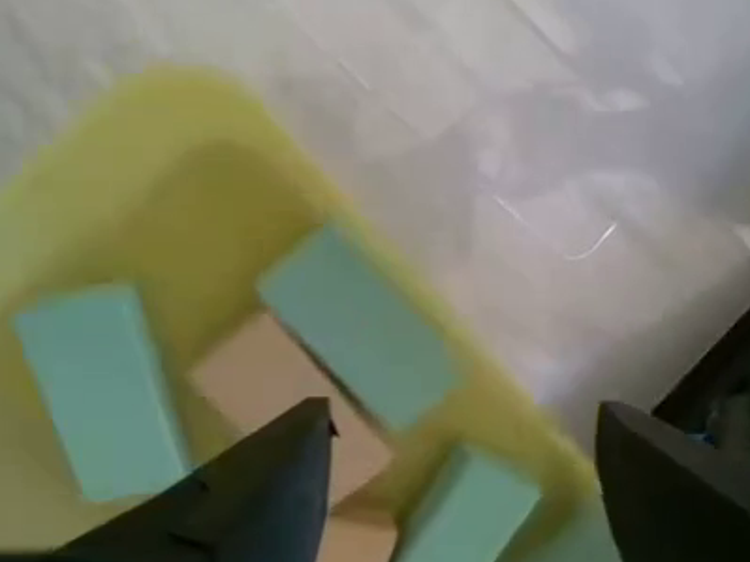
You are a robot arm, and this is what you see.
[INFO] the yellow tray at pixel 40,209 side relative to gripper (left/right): Left
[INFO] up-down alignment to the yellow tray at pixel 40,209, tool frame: Up 26 mm
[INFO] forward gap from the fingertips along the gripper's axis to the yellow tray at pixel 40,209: 74 mm
